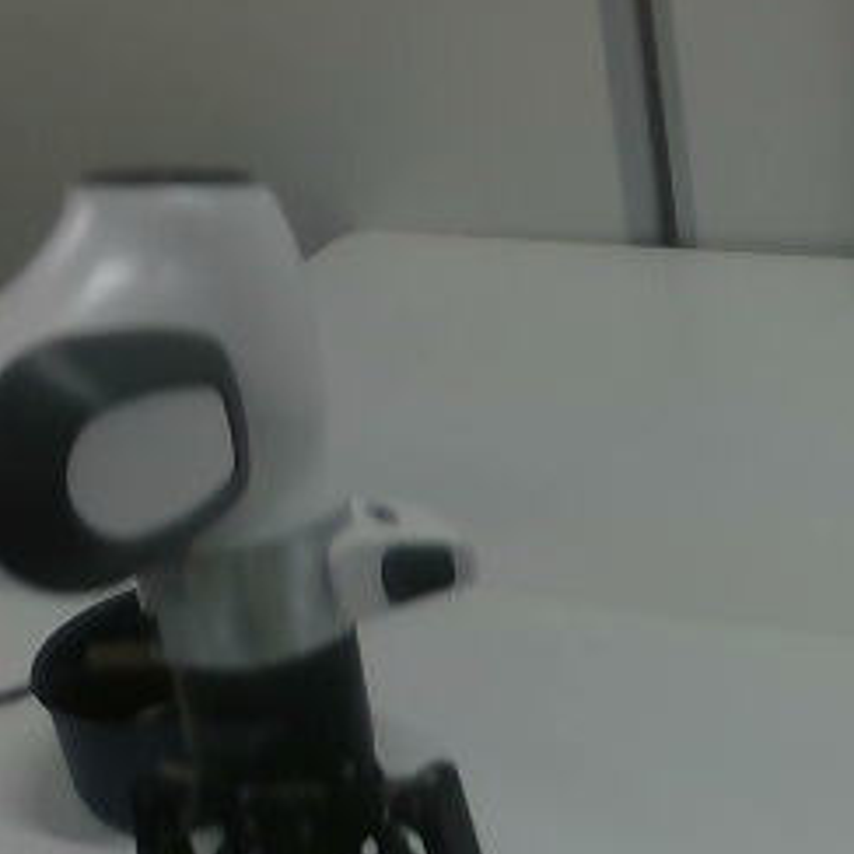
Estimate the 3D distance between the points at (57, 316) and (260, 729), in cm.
18.7
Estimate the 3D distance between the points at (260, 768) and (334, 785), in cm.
3.6
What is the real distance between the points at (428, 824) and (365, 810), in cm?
2.8
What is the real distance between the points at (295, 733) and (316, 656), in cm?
3.2
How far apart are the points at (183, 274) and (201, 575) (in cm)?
11.4
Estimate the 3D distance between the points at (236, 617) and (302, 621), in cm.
2.6
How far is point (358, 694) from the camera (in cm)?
85.5
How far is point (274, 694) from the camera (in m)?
0.823
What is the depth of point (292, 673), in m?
0.824
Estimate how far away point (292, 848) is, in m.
0.881
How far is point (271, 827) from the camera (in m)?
0.879
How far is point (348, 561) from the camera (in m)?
0.817
